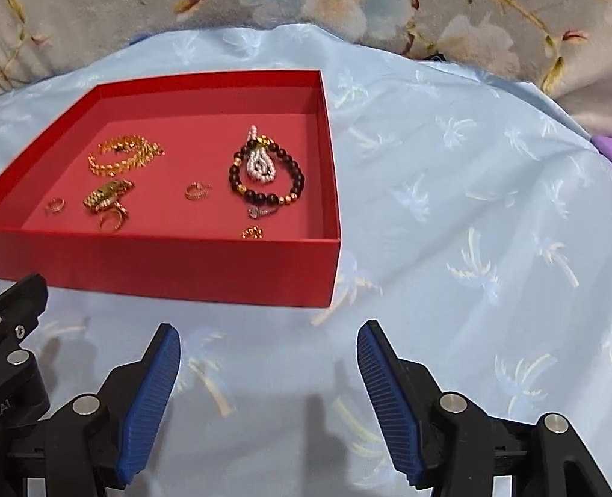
What's the z-distance of the spot at pixel x=65, y=348 from the camera? (Unit: inches) Use a full sentence. -> The distance from the camera to the spot at pixel x=65, y=348 is 6.5 inches.
As seen in the photo, which lies farther from the camera: the spot at pixel x=127, y=460 or the spot at pixel x=239, y=61? Use a full sentence. -> When the spot at pixel x=127, y=460 and the spot at pixel x=239, y=61 are compared by camera distance, the farther is the spot at pixel x=239, y=61.
Determine the distance from the spot at pixel x=177, y=428 to the spot at pixel x=127, y=460. (Unit: inches) Use a full sentence. -> distance from the spot at pixel x=177, y=428 to the spot at pixel x=127, y=460 is roughly 3.7 inches
The spot at pixel x=26, y=8 or the spot at pixel x=177, y=428, farther from camera? Use a full sentence. -> Of the spot at pixel x=26, y=8 and the spot at pixel x=177, y=428, the more remote from the camera is the spot at pixel x=26, y=8.
i need the depth for the spot at pixel x=136, y=23
(Unit: inches) Use a full sentence. -> Relative to the camera, the spot at pixel x=136, y=23 sits at a depth of 16.5 inches.
distance the spot at pixel x=65, y=348 and the spot at pixel x=552, y=367
(Unit: inches) Reply in plain English. -> Straight-line distance, the spot at pixel x=65, y=348 to the spot at pixel x=552, y=367: 10.7 inches.
How far from the camera would you say the spot at pixel x=552, y=367 is? (Unit: inches) Use a full sentence. -> Seen from the camera, the spot at pixel x=552, y=367 lies at a depth of 6.8 inches.
How far from the spot at pixel x=136, y=23 is the spot at pixel x=26, y=8? (Unit: inches) Use a full sentence. -> The estimated distance from the spot at pixel x=136, y=23 to the spot at pixel x=26, y=8 is 7.7 inches.
